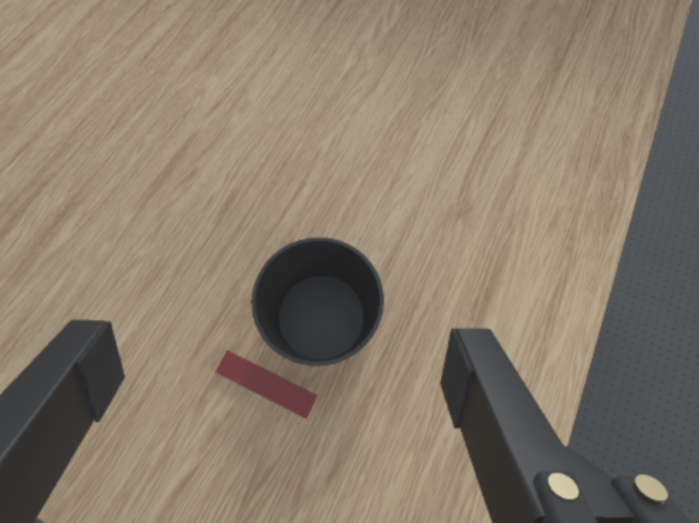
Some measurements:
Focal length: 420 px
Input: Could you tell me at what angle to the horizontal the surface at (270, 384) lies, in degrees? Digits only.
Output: 0
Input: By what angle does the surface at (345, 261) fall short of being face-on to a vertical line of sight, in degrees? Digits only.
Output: 80
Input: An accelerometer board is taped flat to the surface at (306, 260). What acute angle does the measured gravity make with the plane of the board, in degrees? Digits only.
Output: 10
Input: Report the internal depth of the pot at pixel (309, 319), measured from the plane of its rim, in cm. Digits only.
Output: 6.8
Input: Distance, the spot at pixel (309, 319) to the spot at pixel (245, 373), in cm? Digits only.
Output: 8.2
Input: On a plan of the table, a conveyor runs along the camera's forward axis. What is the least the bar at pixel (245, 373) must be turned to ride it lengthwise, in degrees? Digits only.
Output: 68
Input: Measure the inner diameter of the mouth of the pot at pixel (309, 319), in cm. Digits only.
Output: 11.1
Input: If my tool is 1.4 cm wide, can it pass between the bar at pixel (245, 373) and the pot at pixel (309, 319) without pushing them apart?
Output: Yep
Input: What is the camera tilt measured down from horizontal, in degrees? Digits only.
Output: 69
